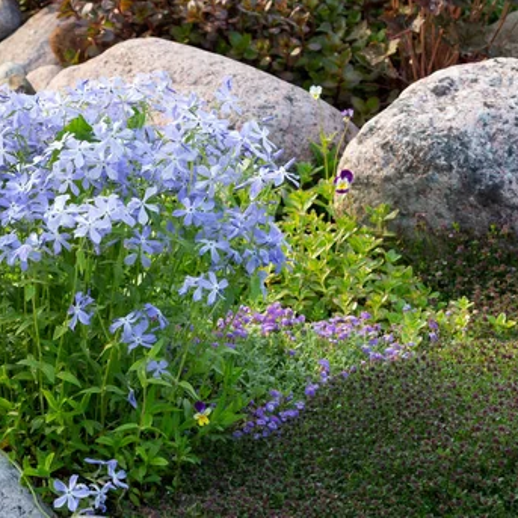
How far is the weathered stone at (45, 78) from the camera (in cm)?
765.2
